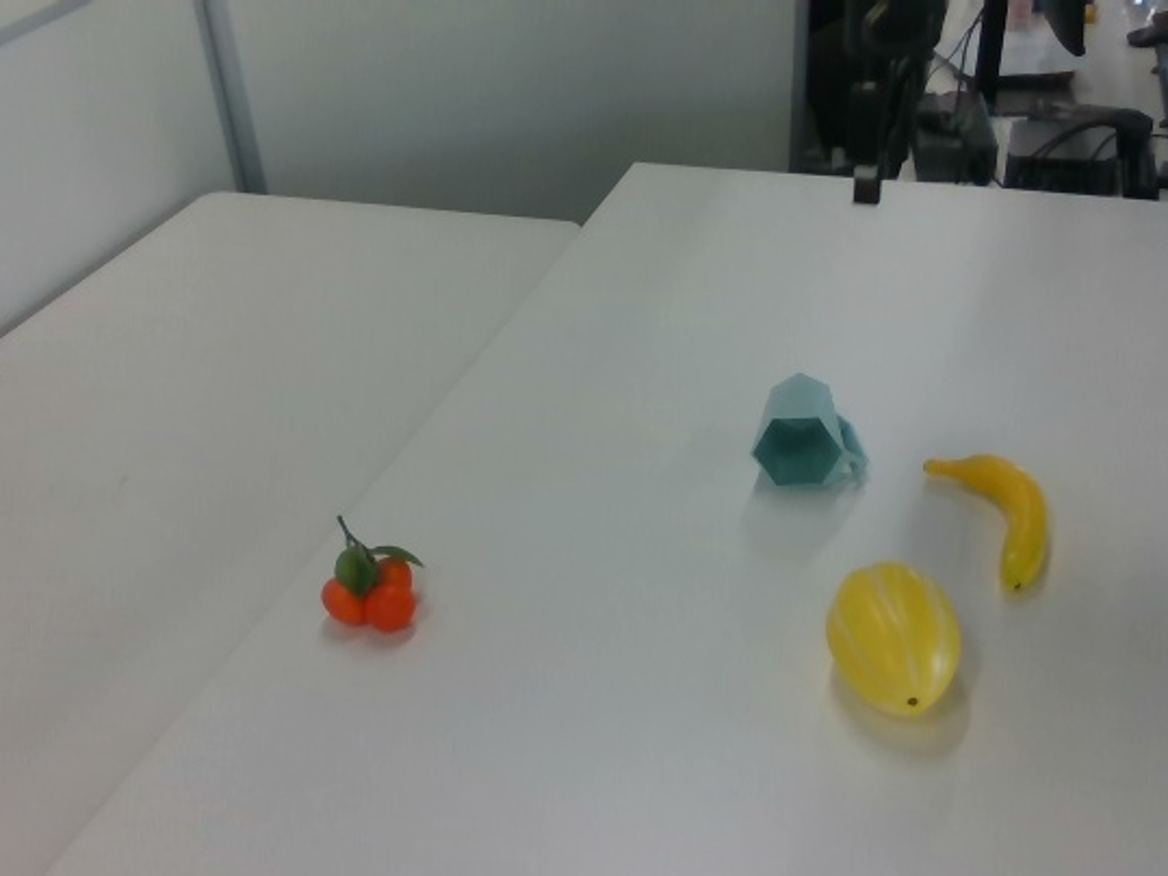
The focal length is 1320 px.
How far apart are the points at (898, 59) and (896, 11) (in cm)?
3.7
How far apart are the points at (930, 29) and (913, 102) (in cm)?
8.8
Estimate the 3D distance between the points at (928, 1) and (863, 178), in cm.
13.9
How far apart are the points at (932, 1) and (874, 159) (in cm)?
12.1
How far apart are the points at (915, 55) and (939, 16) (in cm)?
3.5
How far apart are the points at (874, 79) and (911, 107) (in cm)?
8.5
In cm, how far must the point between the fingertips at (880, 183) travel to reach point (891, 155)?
4.4
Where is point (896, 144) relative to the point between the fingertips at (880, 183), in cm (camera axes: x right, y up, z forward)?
1.8, 3.9, 1.9
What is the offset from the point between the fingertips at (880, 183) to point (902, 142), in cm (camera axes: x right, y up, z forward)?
2.2, 3.9, 1.5
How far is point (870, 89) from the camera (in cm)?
102.4
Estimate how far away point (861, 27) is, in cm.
102.0
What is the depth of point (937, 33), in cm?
102.6
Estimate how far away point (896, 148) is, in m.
1.144
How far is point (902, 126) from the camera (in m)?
1.131
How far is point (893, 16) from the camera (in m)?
1.002
